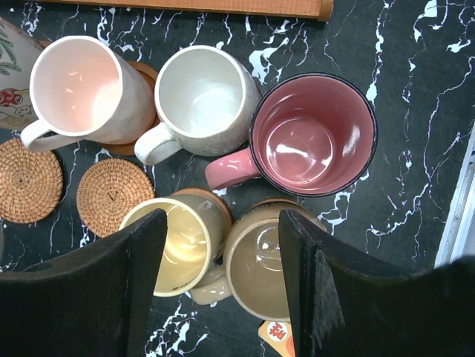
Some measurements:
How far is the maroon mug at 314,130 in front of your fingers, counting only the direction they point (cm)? ~15.4 cm
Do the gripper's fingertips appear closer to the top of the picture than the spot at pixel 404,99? no
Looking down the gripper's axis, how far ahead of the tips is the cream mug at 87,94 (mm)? ~181 mm
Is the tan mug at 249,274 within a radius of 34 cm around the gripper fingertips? yes
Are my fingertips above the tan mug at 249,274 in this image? yes
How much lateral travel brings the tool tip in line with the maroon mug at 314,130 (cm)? right by 9.1 cm
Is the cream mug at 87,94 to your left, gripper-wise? yes
